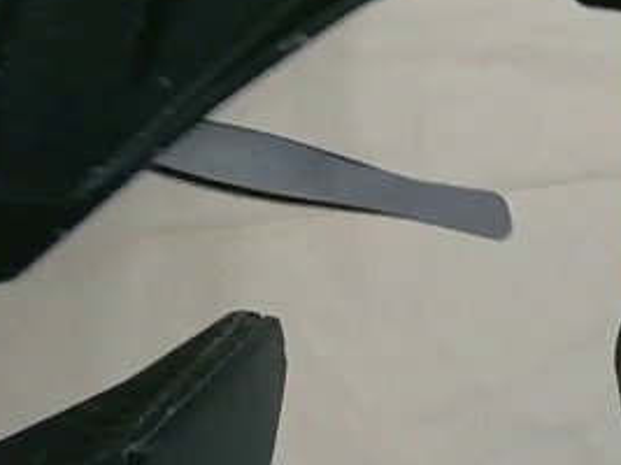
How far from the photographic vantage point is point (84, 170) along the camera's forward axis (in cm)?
12.9

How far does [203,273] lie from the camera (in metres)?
0.425

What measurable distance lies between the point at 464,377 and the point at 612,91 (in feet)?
0.748

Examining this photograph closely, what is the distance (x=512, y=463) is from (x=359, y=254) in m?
0.187

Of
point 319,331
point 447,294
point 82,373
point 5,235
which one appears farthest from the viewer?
point 447,294

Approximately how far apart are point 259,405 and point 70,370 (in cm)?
27.0

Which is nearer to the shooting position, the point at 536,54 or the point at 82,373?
the point at 82,373

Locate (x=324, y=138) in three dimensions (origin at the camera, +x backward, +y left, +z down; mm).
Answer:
(-460, -8, -47)

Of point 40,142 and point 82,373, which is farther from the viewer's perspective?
point 82,373

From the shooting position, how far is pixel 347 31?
1.523 ft

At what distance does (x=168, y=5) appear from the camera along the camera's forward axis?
12.7 centimetres

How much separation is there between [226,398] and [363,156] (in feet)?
1.200

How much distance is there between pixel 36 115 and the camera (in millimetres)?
122

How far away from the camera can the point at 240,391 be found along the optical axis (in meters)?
0.125

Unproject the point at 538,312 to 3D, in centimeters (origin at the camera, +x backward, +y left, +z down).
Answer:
(-57.1, -14.5, 5.1)

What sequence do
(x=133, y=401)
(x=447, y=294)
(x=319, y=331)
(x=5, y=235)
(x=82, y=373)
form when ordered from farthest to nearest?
(x=447, y=294) > (x=319, y=331) > (x=82, y=373) > (x=5, y=235) > (x=133, y=401)

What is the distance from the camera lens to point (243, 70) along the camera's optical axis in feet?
0.450

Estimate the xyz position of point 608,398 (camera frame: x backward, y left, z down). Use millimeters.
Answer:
(-625, -209, 117)

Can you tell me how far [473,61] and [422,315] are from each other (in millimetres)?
149

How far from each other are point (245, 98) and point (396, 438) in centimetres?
20.3

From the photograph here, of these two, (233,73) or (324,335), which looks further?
(324,335)

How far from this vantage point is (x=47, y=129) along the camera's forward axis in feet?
0.406

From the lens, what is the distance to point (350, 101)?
46.8 cm
